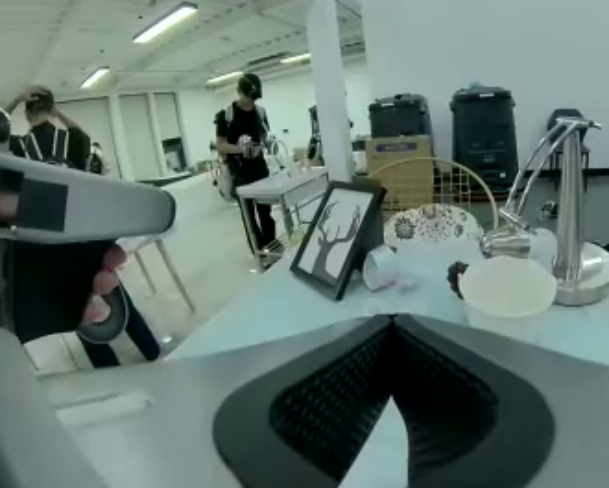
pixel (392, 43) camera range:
246 cm
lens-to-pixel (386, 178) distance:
236 cm
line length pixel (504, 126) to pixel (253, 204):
222 cm
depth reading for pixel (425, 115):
221 cm
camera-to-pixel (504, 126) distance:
174 cm
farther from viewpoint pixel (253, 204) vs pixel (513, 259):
pixel (253, 204)
